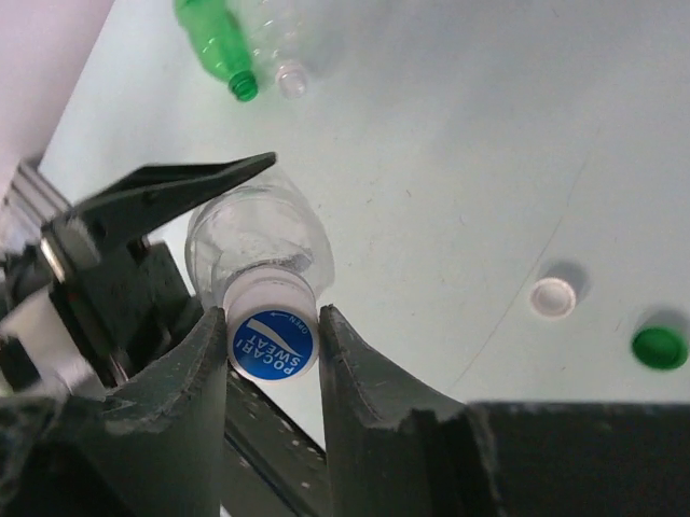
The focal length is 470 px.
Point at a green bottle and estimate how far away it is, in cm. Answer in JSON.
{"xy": [207, 21], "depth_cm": 50.3}
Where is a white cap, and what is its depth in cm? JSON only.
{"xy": [267, 304], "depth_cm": 13.4}
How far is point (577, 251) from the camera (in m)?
0.346
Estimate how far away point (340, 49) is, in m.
0.473
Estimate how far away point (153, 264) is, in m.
0.248
